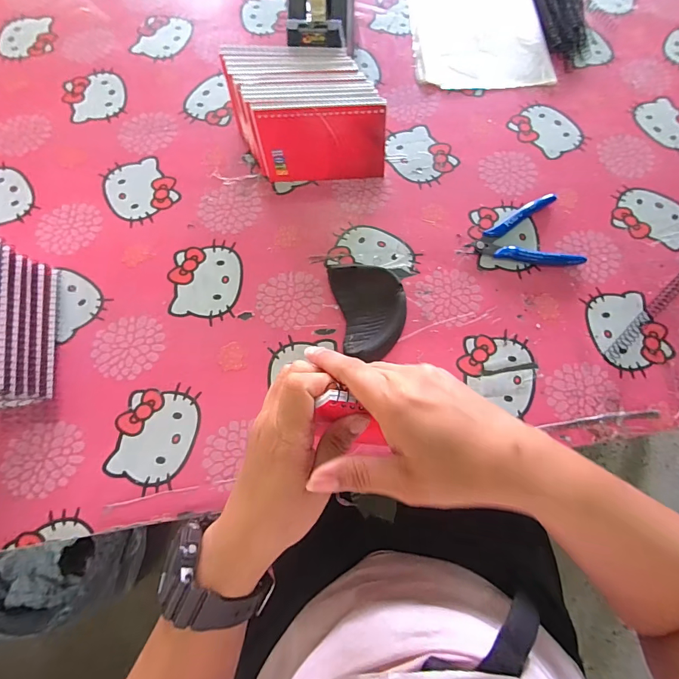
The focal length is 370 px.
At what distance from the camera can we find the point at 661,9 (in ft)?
1.512

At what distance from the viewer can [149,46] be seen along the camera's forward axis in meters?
0.481

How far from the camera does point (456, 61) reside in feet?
1.480

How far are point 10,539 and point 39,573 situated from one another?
751 mm

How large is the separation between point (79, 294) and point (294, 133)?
0.273m

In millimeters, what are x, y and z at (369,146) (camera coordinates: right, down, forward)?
(32, -207, 377)

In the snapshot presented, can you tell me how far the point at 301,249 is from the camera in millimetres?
393

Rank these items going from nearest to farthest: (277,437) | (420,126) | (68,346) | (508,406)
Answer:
1. (277,437)
2. (508,406)
3. (68,346)
4. (420,126)

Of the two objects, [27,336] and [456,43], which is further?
[456,43]

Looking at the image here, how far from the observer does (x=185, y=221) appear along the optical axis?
0.409m

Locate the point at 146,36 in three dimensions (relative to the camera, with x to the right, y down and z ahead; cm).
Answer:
(-25.5, -40.6, 48.4)

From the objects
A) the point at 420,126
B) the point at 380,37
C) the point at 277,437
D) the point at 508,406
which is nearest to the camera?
the point at 277,437

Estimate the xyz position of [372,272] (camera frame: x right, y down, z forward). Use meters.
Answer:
(0.033, -0.067, 0.357)

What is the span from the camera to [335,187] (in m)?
0.410

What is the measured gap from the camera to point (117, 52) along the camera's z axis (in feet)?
1.581

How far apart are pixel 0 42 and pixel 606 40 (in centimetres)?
80.4

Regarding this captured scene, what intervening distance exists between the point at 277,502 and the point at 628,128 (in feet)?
1.835

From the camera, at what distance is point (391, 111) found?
1.425 ft

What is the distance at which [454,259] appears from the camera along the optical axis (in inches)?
14.95

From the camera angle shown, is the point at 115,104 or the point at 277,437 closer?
the point at 277,437

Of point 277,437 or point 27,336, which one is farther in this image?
point 27,336

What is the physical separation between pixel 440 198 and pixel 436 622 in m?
0.400

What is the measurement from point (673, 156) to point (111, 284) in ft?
2.145
